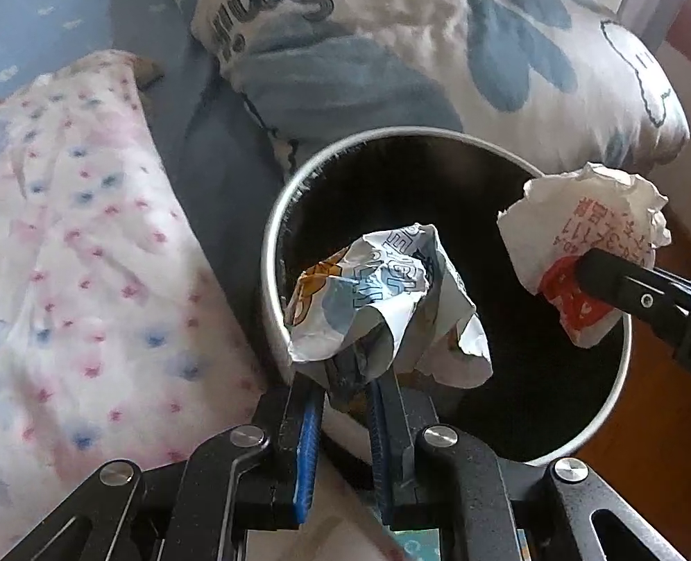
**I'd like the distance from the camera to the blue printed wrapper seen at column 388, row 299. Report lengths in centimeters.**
The z-distance from the camera to the blue printed wrapper seen at column 388, row 299 is 10.4 cm.

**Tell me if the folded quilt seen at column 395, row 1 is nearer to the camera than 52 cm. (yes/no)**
Yes

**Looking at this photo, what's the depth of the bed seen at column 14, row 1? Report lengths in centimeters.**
From where the picture was taken, the bed seen at column 14, row 1 is about 55.7 cm away.

